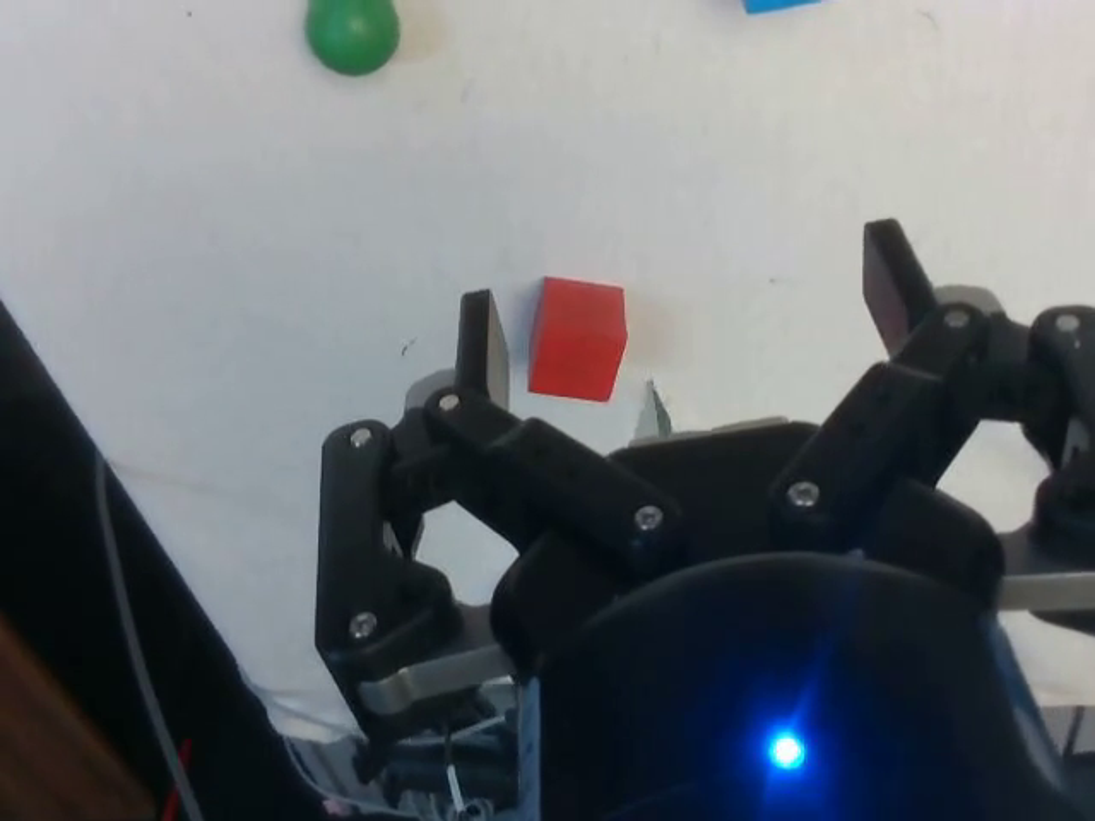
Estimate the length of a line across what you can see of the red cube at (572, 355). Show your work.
Actual size: about 6.8 cm
Opposite edges: (567, 397), (581, 281)
Apparent size = sqrt((581 - 567)^2 + (397 - 281)^2) = 117 px
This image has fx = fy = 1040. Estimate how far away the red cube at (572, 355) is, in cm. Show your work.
Depth = focal length * actual size / apparent size = 1040 * 6.8 / 117 = 60.4 cm
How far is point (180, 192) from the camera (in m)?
0.577
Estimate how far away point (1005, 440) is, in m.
0.698
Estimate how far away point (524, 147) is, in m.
0.556
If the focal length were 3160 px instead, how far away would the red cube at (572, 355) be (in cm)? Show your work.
Depth = focal length * actual size / apparent size = 3160 * 6.8 / 117 = 183.7 cm
